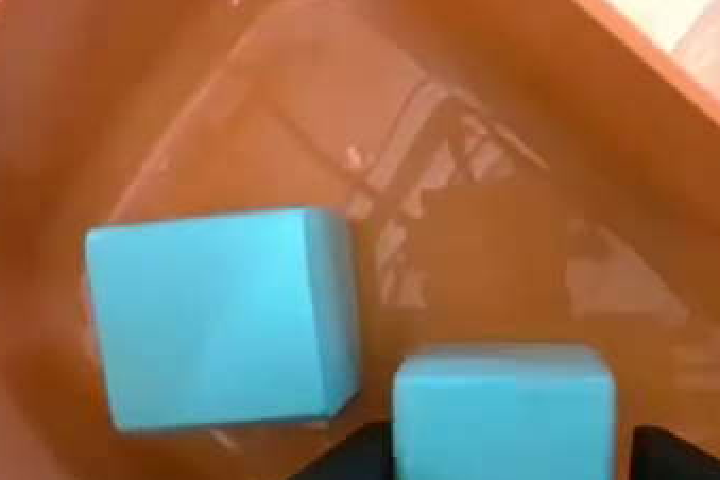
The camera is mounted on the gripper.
1. Viewed in portrait after an anticlockwise quarter-turn, does the orange tub at pixel <24, 139> lie toward the bottom or top?
bottom
2. If one arm comes in from the left edge of the photo and another from the right, which arm is nearer to the orange tub at pixel <24, 139>, left or right?
left
3. Sliding the camera sideways to get the mint-teal block at pixel <502, 468> out of the shot quickest, which way should it move, left or right?
left
4. Pushing the mint-teal block at pixel <502, 468> from its left side in the image, would it travel toward the edge or the middle of the photo?
the edge
